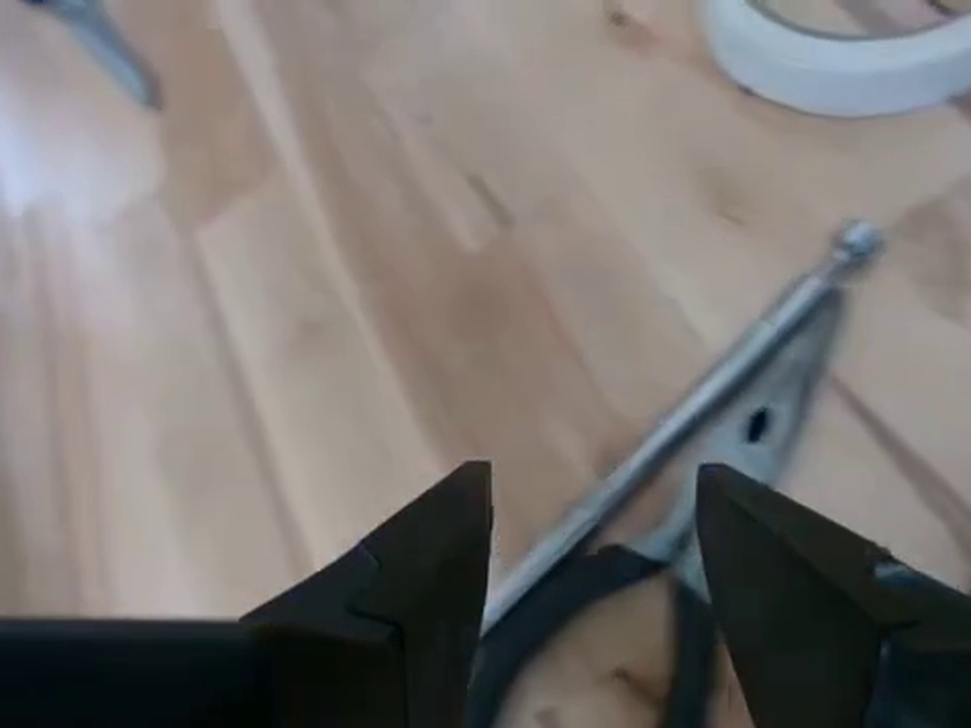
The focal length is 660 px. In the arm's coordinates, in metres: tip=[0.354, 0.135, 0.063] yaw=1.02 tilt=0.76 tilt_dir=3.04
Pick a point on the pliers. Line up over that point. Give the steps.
Pliers: at (747, 439)
Spot straight below the gripper: (676, 516)
Offset right in the image ≈ 0.019 m
Offset up in the image ≈ 0.019 m
Image right, in the arm's axes = (cos(yaw), sin(yaw)) = (cos(1.02), sin(1.02)) = (0.523, 0.852)
Image up, in the arm's axes = (-sin(yaw), cos(yaw)) = (-0.852, 0.523)
Move = offset right × image right + offset up × image up = 0.019 × (0.523, 0.852) + 0.019 × (-0.852, 0.523) = (-0.006, 0.026) m
Target = tip + move = (0.354, 0.135) + (-0.006, 0.026) = (0.348, 0.161) m
Length of the move = √((-0.006)² + 0.026²) = 0.027 m
Lined up before moving (within 0.02 m)? 0.027 ≥ 0.02, so no
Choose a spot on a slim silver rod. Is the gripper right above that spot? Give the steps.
Slim silver rod: at (855, 243)
Spot straight below the gripper: (676, 516)
Offset right in the image ≈ 0.051 m
Offset up in the image ≈ 0.069 m
Image right, in the arm's axes = (cos(yaw), sin(yaw)) = (cos(1.02), sin(1.02)) = (0.523, 0.852)
Image up, in the arm's axes = (-sin(yaw), cos(yaw)) = (-0.852, 0.523)
Move = offset right × image right + offset up × image up = 0.051 × (0.523, 0.852) + 0.069 × (-0.852, 0.523) = (-0.032, 0.080) m
Target = tip + move = (0.354, 0.135) + (-0.032, 0.080) = (0.322, 0.215) m
Length of the move = √((-0.032)² + 0.080²) = 0.086 m
Lined up (within 0.02 m)? 0.086 ≥ 0.02, so no
